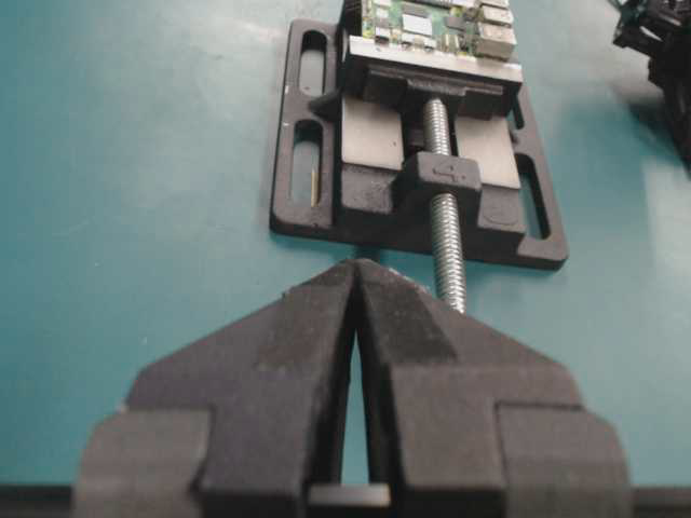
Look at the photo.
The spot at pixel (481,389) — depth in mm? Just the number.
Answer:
79
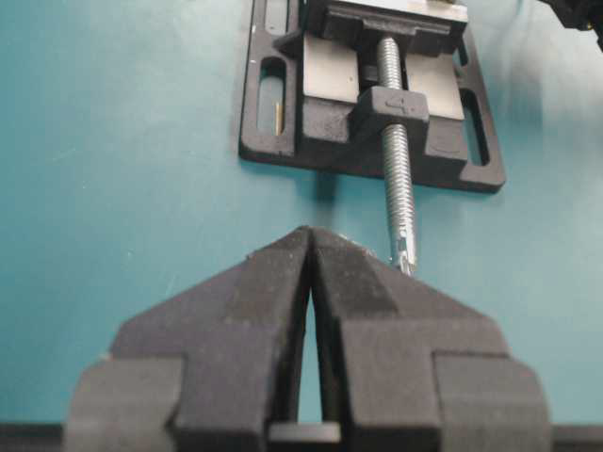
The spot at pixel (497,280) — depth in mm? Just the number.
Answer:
337
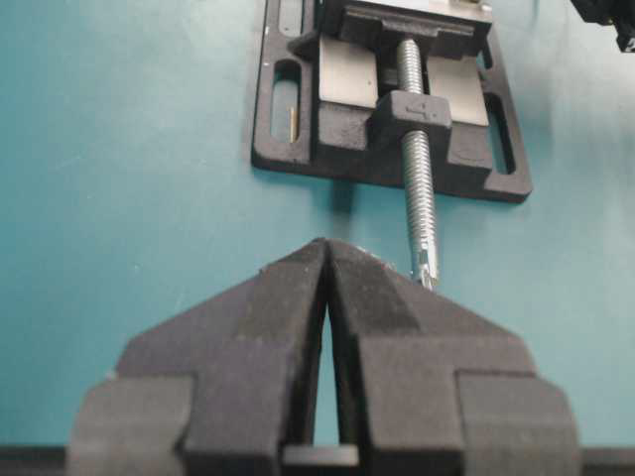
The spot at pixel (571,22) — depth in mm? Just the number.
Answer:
501
